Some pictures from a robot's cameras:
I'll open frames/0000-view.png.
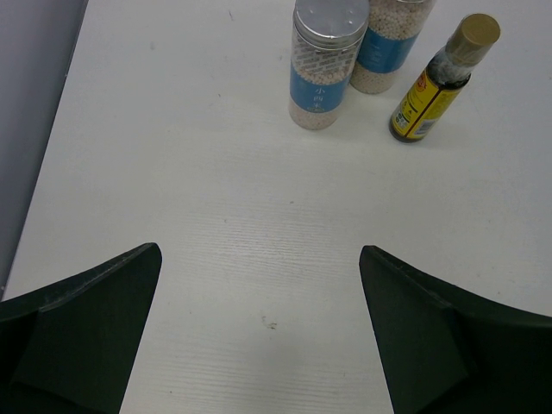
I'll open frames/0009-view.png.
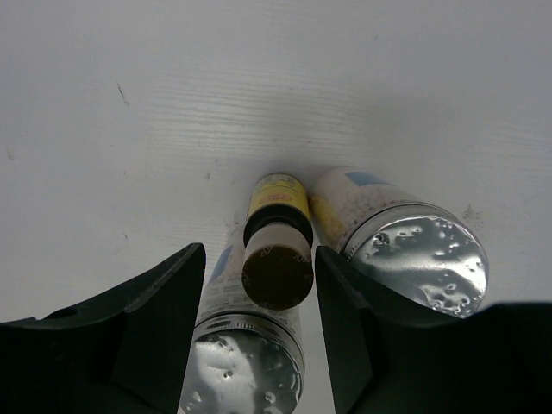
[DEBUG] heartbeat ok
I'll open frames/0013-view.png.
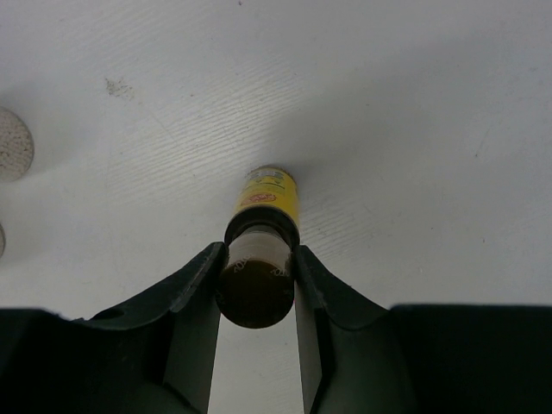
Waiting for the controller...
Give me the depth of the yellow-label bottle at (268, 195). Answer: 17.6 cm.
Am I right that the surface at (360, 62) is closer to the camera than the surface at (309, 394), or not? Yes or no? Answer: No.
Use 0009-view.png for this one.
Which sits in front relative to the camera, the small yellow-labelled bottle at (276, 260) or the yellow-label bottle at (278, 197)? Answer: The small yellow-labelled bottle.
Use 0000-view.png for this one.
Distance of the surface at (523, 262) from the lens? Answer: 34.0 cm.
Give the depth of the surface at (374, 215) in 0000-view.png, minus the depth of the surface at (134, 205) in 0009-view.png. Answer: 8.2 cm.
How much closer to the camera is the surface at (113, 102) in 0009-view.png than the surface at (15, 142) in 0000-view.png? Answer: 14.4 cm.
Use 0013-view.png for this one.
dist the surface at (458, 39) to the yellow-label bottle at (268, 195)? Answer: 17.8 cm.
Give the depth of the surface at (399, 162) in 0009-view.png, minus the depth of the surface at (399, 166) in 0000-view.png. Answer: -10.6 cm.
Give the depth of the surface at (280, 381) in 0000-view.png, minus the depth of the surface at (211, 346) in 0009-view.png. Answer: 18.3 cm.
